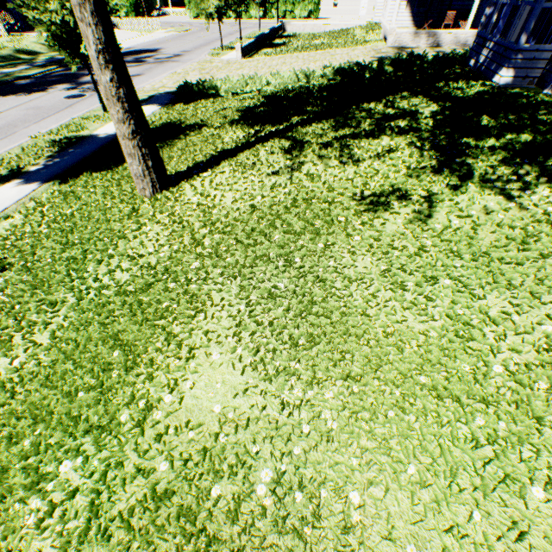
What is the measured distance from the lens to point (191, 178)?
23.7 ft

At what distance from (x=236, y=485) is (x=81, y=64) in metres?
15.6

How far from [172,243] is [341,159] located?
4.47 metres

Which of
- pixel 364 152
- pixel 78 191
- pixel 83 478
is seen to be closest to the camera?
pixel 83 478

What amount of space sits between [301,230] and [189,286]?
7.07ft

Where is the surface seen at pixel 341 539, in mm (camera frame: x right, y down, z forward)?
(510, 2064, 2162)

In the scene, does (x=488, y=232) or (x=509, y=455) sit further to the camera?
(x=488, y=232)

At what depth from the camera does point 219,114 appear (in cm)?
1127

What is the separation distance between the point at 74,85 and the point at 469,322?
22857mm

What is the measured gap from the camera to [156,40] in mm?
29719

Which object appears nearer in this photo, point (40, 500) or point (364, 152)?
point (40, 500)

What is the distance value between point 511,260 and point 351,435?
3511mm

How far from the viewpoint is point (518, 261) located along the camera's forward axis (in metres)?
3.89

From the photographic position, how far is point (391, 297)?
3.67 m

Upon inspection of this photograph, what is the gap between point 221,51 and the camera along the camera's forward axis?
78.8 feet

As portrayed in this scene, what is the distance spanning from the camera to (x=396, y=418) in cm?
268

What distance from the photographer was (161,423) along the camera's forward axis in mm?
3004

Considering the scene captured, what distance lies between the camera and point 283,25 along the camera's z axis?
111ft

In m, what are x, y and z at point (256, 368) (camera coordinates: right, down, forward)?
(-0.23, 1.09, 3.24)

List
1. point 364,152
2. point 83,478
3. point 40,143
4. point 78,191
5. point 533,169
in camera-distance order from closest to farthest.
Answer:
point 83,478
point 533,169
point 364,152
point 78,191
point 40,143

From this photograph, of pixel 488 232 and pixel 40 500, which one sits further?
pixel 488 232

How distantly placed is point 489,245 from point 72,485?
19.8 ft

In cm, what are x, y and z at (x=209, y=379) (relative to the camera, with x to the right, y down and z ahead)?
(-79, 124, 328)
